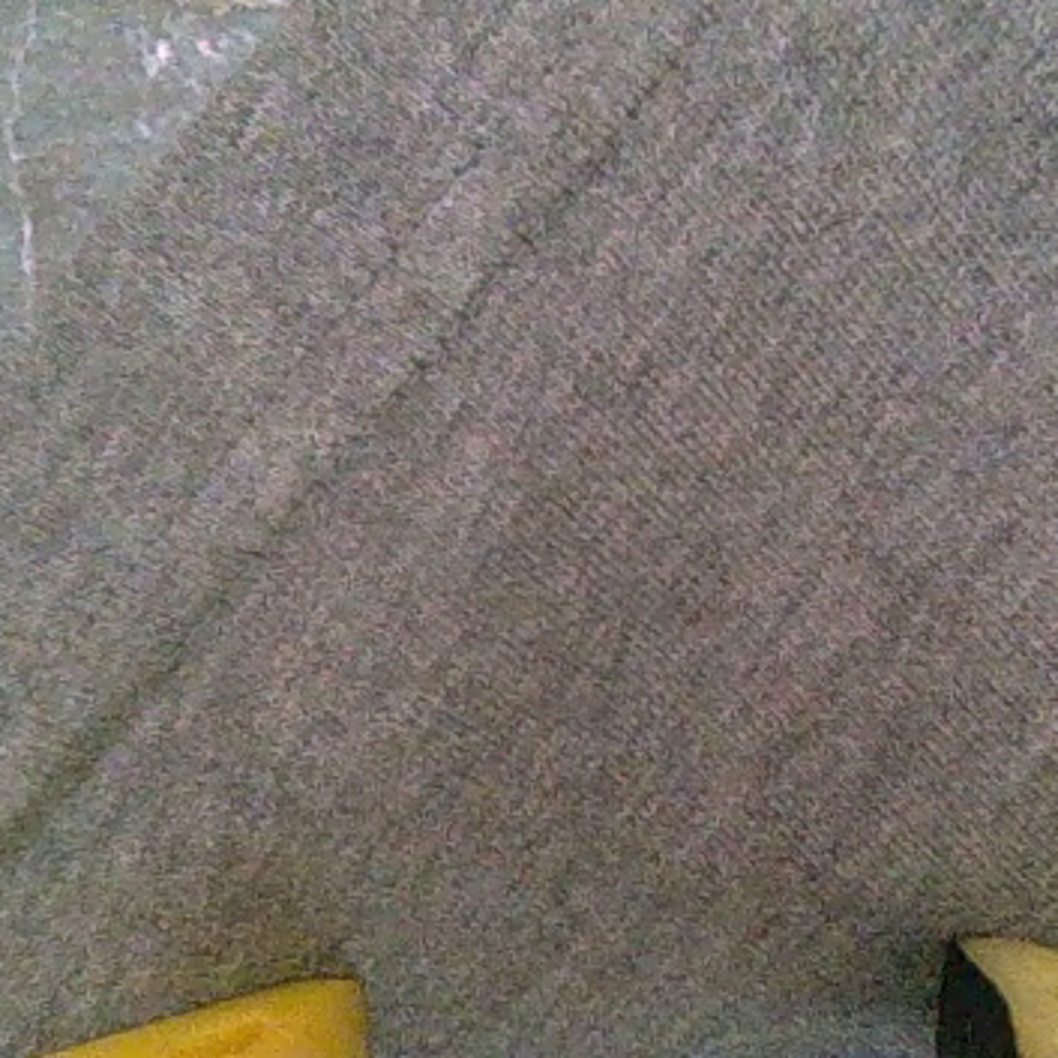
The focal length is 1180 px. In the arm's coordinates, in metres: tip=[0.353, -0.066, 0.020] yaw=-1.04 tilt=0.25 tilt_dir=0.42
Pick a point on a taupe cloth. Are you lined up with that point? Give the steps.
Taupe cloth: at (813, 415)
Where the gripper would land: (648, 950)
Error right in the picture ~ 0.013 m
Error up in the picture ~ 0.047 m
Picture right, in the arm's axes = (cos(yaw), sin(yaw)) = (cos(-1.04), sin(-1.04)) = (0.506, -0.862)
Picture up, in the arm's axes = (-sin(yaw), cos(yaw)) = (0.862, 0.506)
Move = error right * picture right + error up * picture up = 0.013 * (0.506, -0.862) + 0.047 * (0.862, 0.506) = (0.047, 0.013) m
Goal = tip + move = (0.353, -0.066) + (0.047, 0.013) = (0.400, -0.053) m
Distance to move = sqrt(0.047**2 + 0.013**2) = 0.049 m
Lined up (within 0.02 m)? 0.049 >= 0.02, so no
